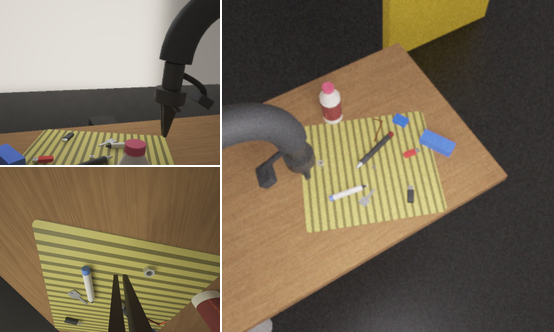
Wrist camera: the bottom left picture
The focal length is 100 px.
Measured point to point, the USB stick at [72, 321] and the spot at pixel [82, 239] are 9.6 inches apart.
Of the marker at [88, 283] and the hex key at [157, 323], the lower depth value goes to the marker.
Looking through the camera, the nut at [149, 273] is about 6.6 inches away.
